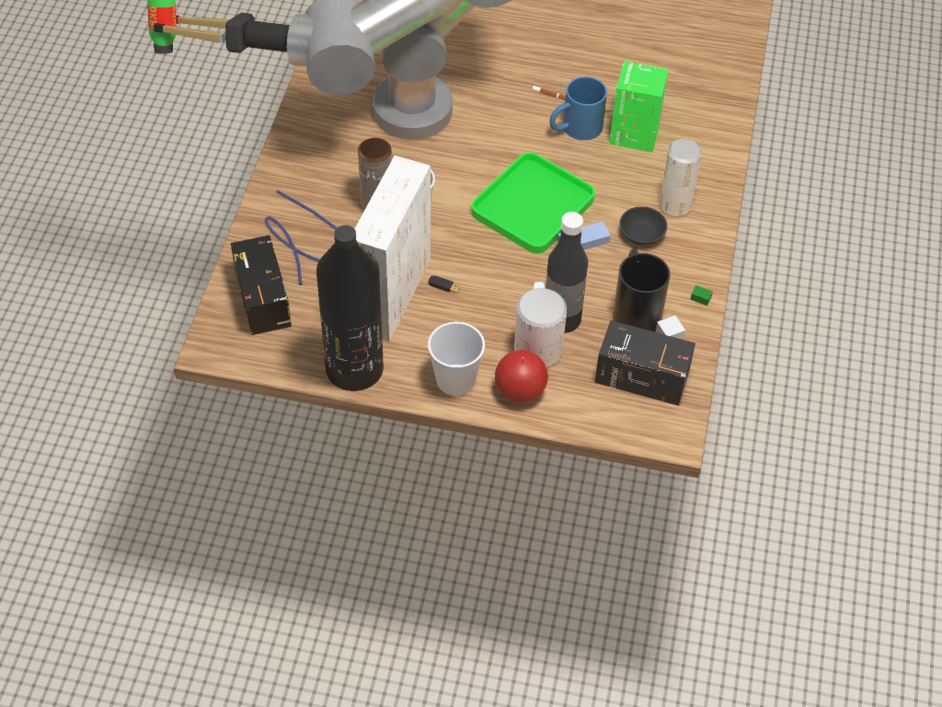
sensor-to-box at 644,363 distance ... 2.3 metres.
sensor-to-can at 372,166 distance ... 2.5 metres.
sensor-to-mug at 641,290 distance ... 2.5 metres.
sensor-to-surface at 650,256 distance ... 2.4 metres.
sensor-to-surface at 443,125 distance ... 2.7 metres.
